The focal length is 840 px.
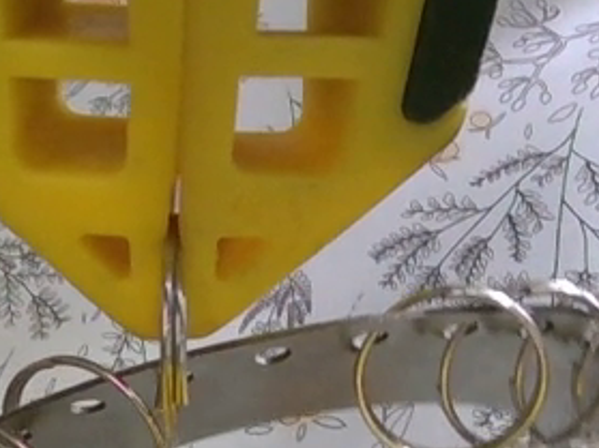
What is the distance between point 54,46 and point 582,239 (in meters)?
0.211

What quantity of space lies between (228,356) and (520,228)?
165 mm

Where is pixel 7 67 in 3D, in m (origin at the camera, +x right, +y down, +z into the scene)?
(-0.025, -0.014, 0.070)

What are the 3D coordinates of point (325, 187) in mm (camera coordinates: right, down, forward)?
(2, -4, 81)

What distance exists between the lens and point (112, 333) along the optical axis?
0.262 metres

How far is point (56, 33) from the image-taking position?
7.1cm

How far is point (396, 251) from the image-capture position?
0.858 feet

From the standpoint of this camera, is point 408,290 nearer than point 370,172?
No

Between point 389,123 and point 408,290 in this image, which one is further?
point 408,290

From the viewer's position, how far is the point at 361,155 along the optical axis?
7.9 centimetres

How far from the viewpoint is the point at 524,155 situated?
0.274m

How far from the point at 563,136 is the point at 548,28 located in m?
0.051

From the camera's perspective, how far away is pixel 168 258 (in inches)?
3.29

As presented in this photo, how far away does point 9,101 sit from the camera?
7.2 cm

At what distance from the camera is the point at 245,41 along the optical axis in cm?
7.1

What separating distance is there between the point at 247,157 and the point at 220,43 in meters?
0.013

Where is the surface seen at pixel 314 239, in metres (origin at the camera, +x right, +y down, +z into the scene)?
(0.001, 0.001, 0.084)

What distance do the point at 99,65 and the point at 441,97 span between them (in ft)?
0.099

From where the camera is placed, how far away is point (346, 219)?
83 millimetres
